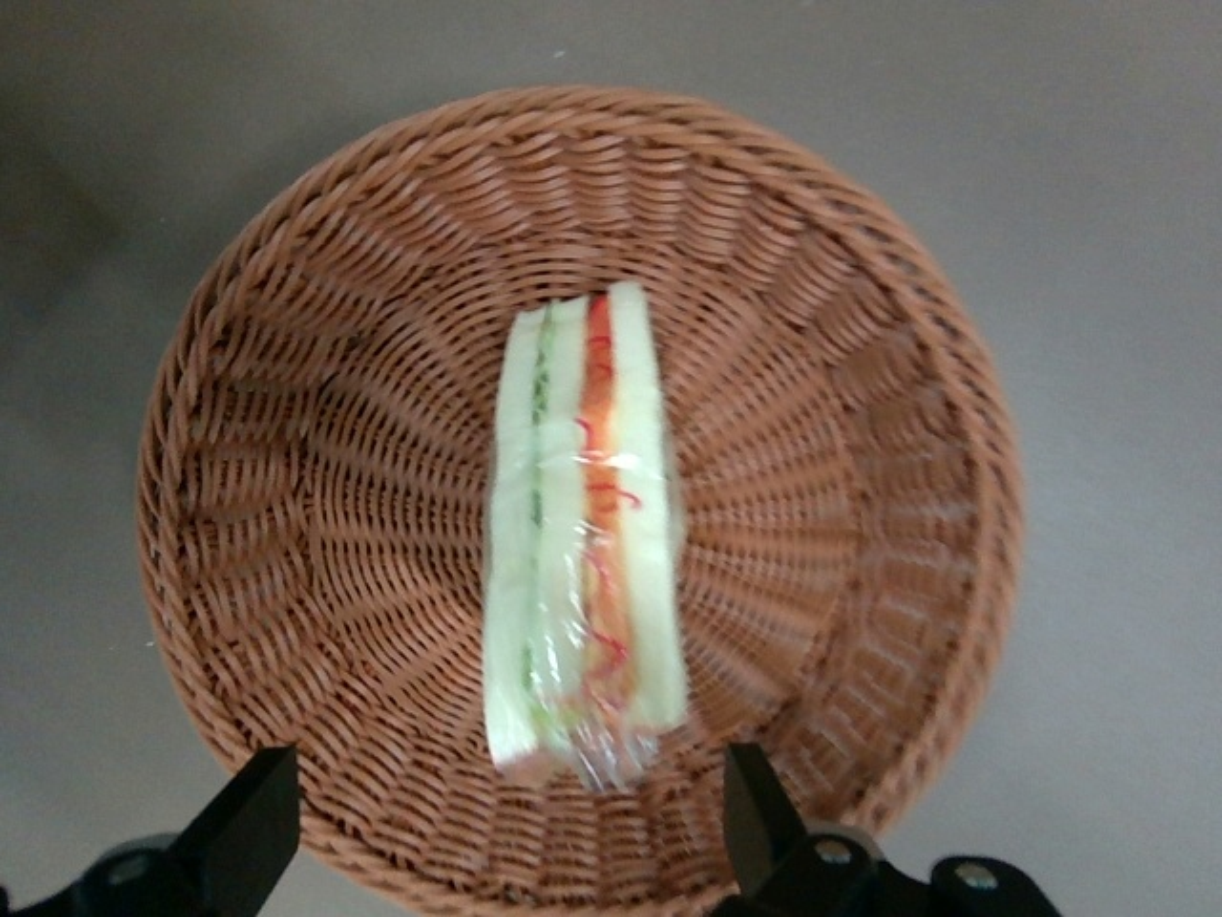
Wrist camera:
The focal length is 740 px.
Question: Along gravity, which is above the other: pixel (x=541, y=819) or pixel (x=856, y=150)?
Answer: pixel (x=541, y=819)

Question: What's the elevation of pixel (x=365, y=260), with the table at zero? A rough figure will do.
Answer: 4 centimetres

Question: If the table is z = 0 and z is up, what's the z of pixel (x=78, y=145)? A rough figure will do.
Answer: 0 centimetres

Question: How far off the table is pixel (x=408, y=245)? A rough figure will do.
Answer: 3 centimetres

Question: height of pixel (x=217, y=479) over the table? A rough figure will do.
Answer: 5 centimetres

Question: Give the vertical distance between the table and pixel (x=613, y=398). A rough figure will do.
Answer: 8 centimetres

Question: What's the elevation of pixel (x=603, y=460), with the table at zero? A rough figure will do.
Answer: 9 centimetres

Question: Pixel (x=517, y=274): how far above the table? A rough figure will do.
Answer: 2 centimetres

